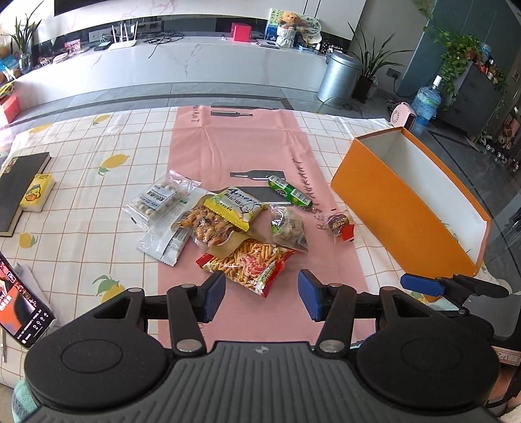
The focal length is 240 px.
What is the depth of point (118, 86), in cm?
131.7
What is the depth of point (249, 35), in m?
1.392
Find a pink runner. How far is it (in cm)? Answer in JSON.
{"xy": [208, 147], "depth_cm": 44.8}
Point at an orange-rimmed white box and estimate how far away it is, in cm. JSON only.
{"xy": [400, 190], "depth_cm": 32.1}
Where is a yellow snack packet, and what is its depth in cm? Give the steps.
Pixel: (232, 203)
Endpoints: (218, 193), (254, 217)
Size in the image = sqrt((254 - 218)**2 + (217 - 193)**2) = 43 px
True size ~ 6.2 cm
Depth = focal length * true size / size in the image = 240 * 6.2 / 43 = 34.6 cm
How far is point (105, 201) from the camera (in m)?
0.334
